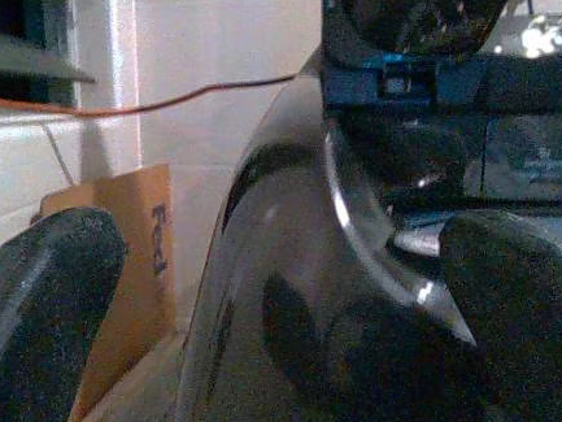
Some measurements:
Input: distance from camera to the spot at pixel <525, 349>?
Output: 83 millimeters
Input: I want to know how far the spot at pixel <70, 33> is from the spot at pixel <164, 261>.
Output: 423 millimeters
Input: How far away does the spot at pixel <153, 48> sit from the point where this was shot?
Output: 912 millimeters
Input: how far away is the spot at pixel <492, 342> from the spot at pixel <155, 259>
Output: 836 millimeters
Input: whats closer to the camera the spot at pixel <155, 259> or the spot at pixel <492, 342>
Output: the spot at pixel <492, 342>
